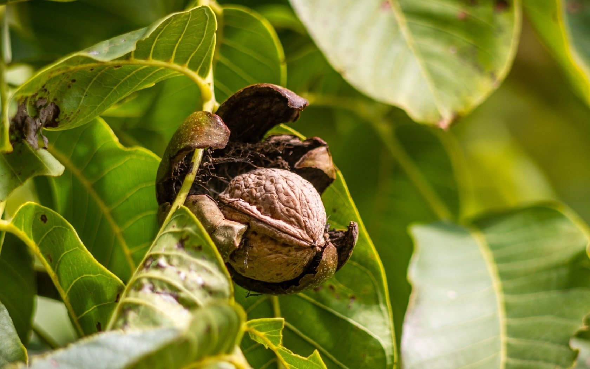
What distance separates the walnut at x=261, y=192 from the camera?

about 21.3 cm

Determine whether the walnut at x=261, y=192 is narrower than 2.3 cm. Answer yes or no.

no

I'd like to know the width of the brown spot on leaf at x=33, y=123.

about 1.2 cm

